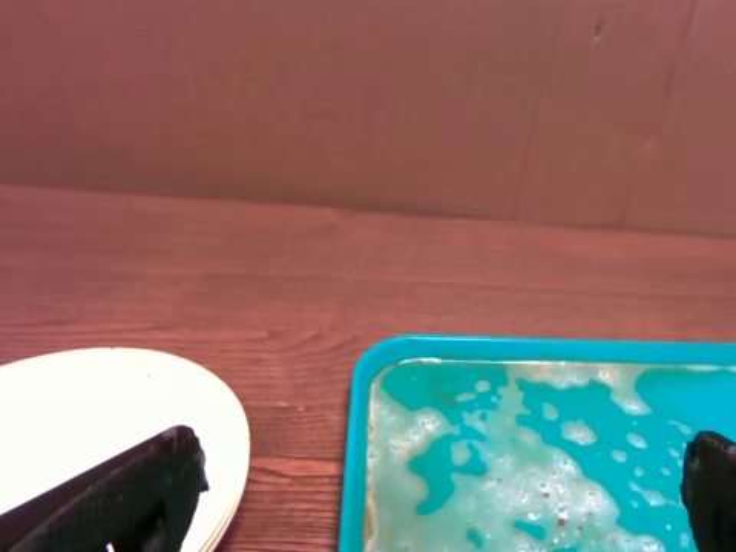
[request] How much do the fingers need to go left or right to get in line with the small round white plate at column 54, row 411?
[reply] Left by 0.228 m.
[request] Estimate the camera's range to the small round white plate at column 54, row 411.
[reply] About 0.289 m.
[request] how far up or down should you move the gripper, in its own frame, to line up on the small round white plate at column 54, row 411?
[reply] Down by 0.126 m.
